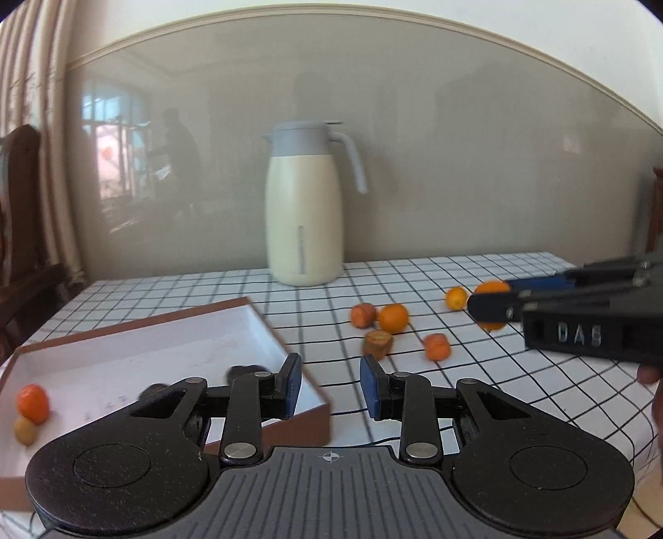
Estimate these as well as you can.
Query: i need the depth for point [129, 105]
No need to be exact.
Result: 47 cm
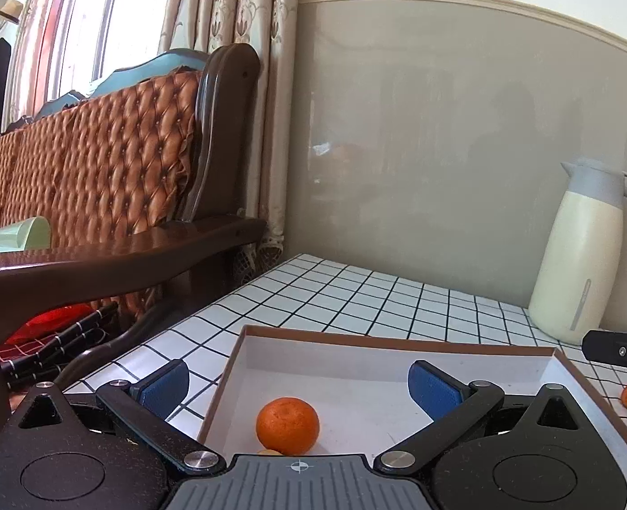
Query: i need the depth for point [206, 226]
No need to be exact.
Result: 50 cm
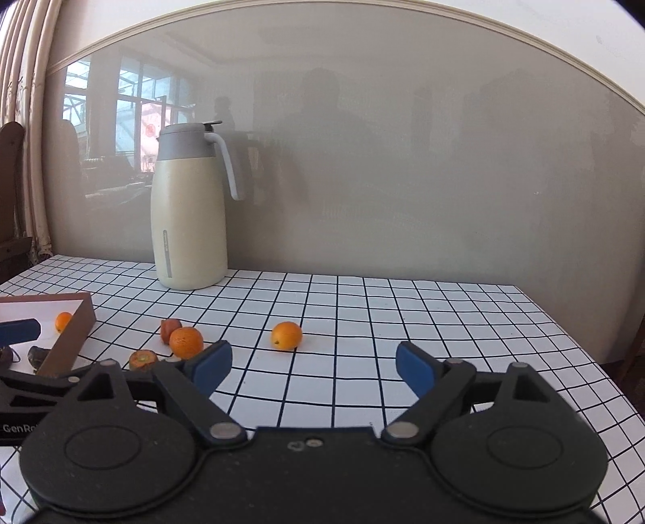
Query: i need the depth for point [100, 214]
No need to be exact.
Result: 58 cm
